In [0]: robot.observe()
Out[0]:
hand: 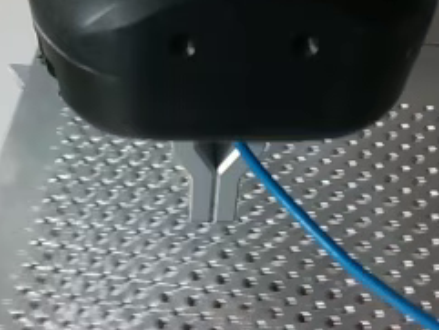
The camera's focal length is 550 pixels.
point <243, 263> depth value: 42.0 cm
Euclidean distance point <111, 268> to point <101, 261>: 1.1 cm
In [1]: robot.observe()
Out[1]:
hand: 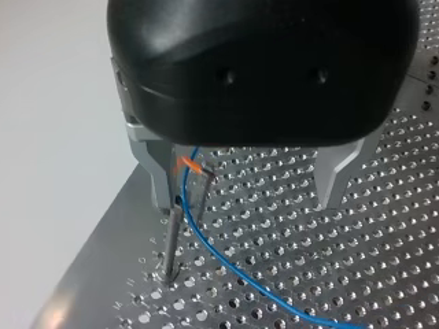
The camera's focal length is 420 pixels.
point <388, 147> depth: 45.8 cm
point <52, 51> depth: 47.6 cm
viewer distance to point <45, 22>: 50.2 cm
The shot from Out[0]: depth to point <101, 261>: 42.7 cm
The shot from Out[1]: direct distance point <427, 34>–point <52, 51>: 48.6 cm
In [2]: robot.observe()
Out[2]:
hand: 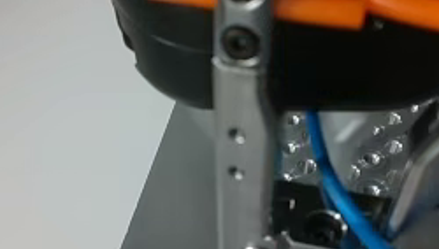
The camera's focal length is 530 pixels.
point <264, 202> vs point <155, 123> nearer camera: point <264, 202>
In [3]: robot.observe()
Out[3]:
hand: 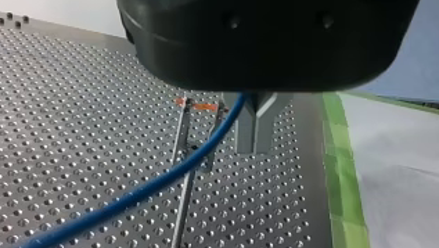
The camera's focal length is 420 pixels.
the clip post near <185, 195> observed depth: 34.8 cm
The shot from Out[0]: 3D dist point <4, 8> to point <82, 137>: 21.8 cm
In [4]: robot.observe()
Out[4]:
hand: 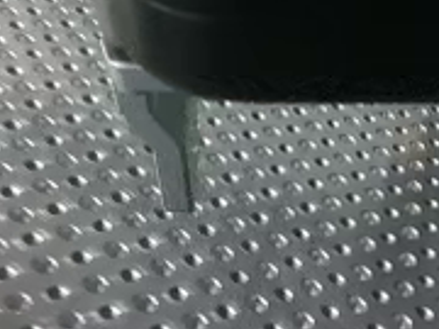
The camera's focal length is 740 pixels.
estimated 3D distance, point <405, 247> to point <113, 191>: 13.8 cm
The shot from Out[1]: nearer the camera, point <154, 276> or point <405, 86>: point <154, 276>
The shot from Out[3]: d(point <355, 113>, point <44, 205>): 50.5 cm
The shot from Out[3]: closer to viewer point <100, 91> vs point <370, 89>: point <100, 91>
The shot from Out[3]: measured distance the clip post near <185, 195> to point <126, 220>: 9.4 cm
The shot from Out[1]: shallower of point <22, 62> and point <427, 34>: point <22, 62>
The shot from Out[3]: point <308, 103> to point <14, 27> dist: 51.6 cm
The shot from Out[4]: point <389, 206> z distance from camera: 36.6 cm
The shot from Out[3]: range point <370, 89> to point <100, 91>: 49.6 cm
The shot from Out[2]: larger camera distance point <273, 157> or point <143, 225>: point <143, 225>
